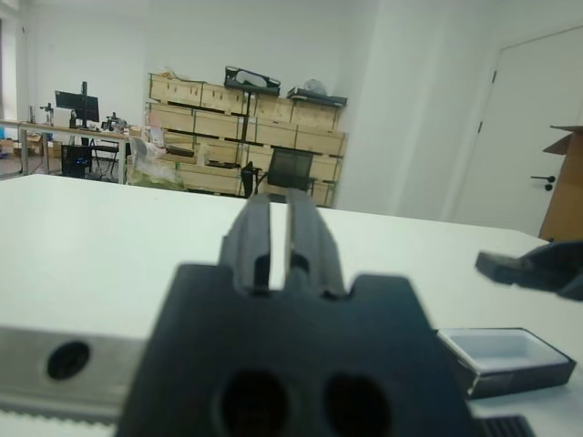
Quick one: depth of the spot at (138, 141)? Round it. about 9 feet
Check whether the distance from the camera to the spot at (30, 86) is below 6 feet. no
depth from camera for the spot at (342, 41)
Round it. about 11 feet
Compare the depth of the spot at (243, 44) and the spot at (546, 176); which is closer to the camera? the spot at (546, 176)
